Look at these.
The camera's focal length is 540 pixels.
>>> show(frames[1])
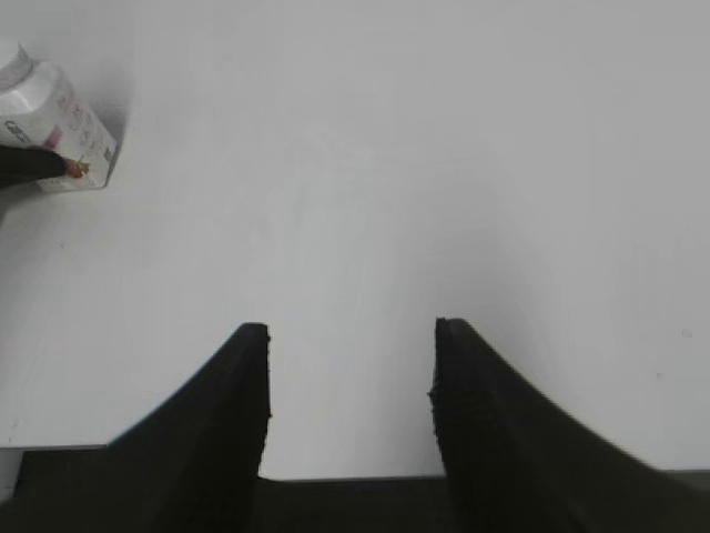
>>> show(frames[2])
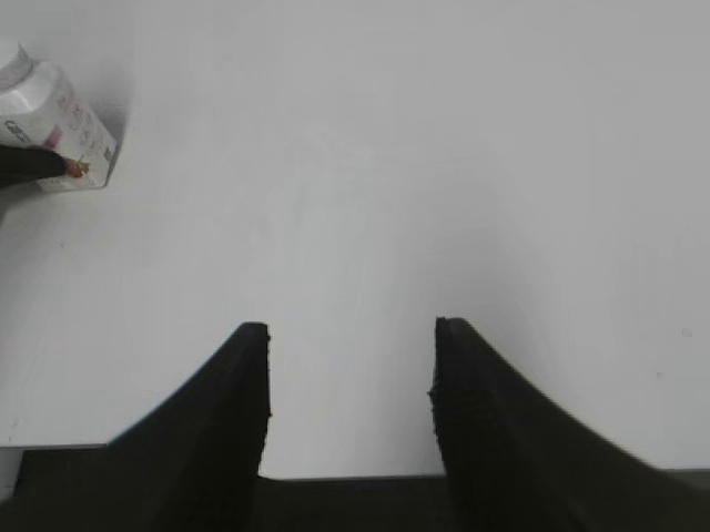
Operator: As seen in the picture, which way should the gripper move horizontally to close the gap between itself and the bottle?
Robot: left
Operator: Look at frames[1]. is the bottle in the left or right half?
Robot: left
